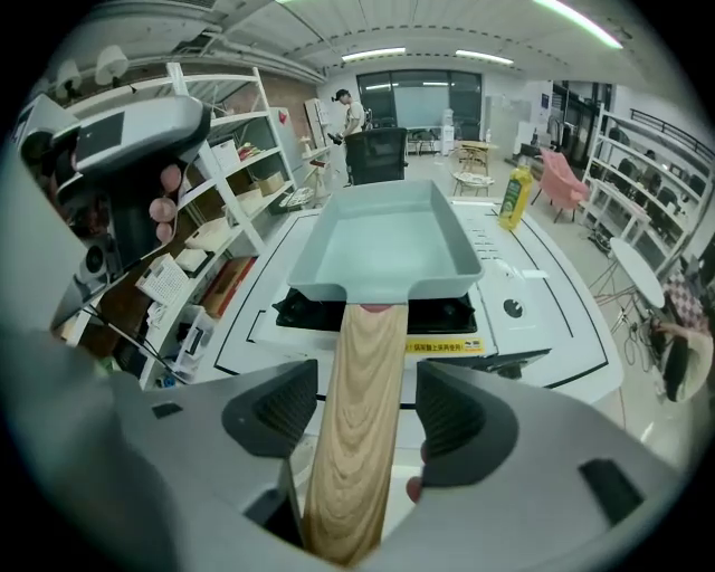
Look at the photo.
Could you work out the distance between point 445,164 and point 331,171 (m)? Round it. 2.67 metres
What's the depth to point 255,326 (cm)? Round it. 28 centimetres
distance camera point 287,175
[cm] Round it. 184 centimetres
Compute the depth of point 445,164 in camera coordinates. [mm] 3216 millimetres
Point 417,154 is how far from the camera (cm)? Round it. 409 centimetres
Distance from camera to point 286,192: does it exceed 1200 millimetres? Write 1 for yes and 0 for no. 1
